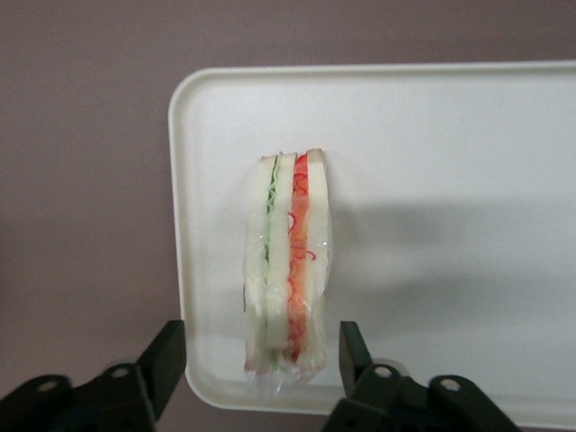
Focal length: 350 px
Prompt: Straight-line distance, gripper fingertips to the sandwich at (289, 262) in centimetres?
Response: 4.8 cm

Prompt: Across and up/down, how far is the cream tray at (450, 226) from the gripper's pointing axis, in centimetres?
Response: right 13.2 cm and up 3.2 cm

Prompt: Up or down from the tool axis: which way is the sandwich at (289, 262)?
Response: up

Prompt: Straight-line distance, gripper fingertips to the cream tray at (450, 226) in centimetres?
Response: 16.9 cm

